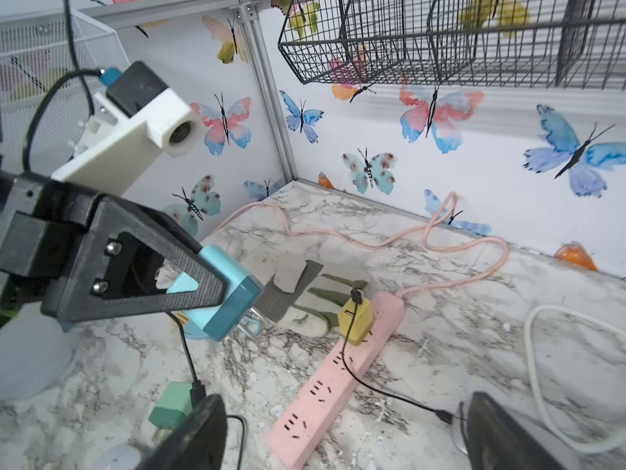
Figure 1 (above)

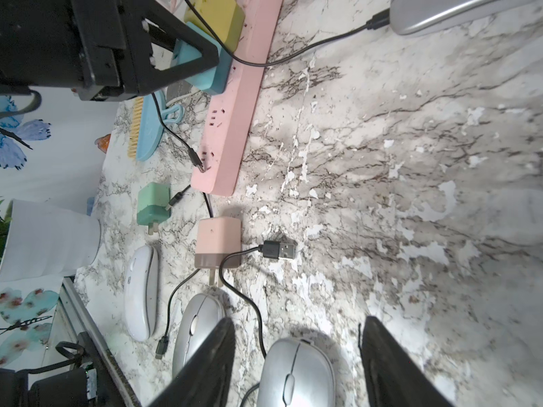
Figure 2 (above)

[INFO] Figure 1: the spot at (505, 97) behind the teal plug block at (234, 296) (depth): 232mm.
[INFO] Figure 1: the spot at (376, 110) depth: 569mm.
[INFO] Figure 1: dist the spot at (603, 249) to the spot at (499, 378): 262mm.
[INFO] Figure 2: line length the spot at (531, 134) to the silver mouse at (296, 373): 189mm.
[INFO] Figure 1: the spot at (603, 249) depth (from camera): 403mm.
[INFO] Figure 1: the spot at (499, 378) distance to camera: 325mm.
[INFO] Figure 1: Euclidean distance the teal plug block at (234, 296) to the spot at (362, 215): 484mm.
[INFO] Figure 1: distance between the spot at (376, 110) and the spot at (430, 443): 504mm.
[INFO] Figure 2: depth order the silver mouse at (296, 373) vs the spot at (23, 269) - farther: The spot at (23, 269).
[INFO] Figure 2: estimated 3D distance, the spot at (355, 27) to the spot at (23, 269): 560mm.
